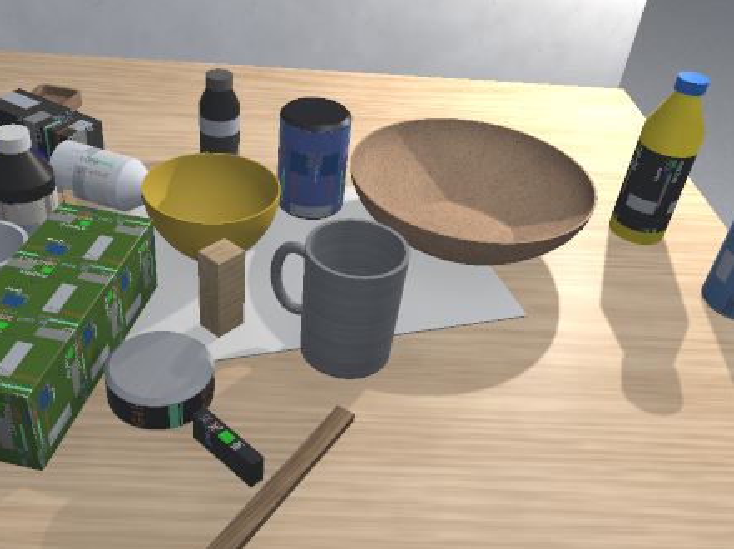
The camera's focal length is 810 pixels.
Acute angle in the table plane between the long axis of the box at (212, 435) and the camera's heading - 53°
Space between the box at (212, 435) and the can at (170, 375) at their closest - 1 cm
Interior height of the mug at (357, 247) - 11 cm
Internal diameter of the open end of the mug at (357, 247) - 8 cm
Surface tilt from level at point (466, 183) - 33°
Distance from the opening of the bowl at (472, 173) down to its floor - 7 cm
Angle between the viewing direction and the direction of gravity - 54°
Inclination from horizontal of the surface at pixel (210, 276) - 90°
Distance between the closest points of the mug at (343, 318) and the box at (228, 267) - 2 cm
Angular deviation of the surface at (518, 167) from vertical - 42°
